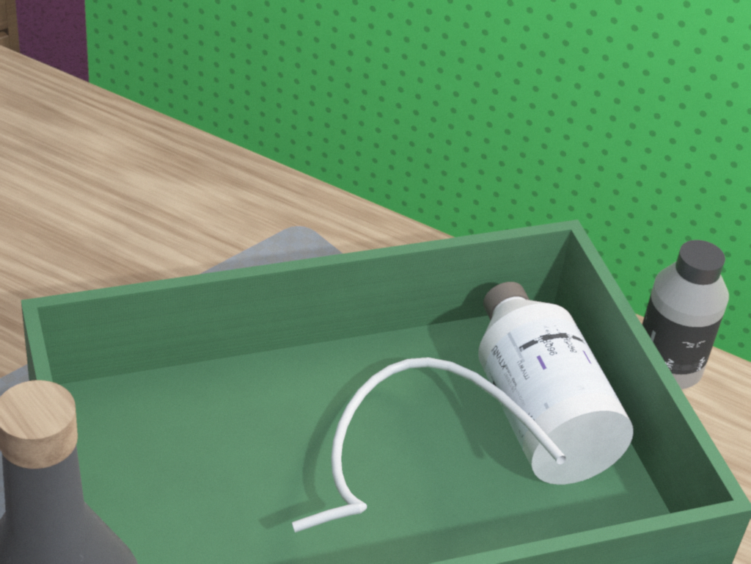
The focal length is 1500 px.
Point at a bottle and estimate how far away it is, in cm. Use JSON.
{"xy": [552, 385], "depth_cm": 92.8}
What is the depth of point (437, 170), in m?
1.429
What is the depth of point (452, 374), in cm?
101.8
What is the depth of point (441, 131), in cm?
139.9
